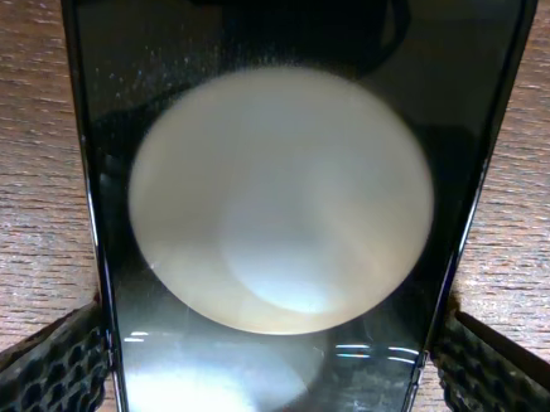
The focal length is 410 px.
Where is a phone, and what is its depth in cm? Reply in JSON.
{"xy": [406, 27], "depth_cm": 6.4}
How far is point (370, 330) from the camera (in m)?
0.088
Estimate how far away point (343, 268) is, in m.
0.078
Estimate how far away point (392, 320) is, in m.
0.088
